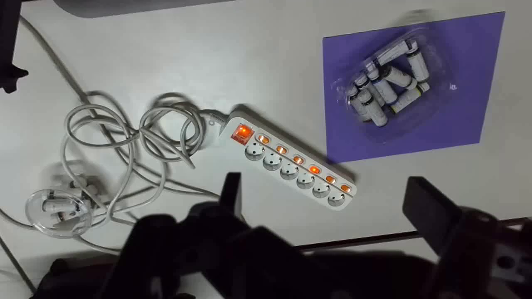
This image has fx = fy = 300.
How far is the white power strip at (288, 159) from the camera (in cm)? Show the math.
Actual size: about 8.4 cm
Endpoints: (277, 180), (297, 145)
Size in pixels = sqrt((297 - 277)^2 + (180 - 145)^2) = 40 px
Depth = focal length * actual size / size in pixels = 300 * 8.4 / 40 = 63.0 cm
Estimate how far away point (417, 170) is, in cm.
68.4
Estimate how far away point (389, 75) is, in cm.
53.4
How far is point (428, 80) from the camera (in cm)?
58.0
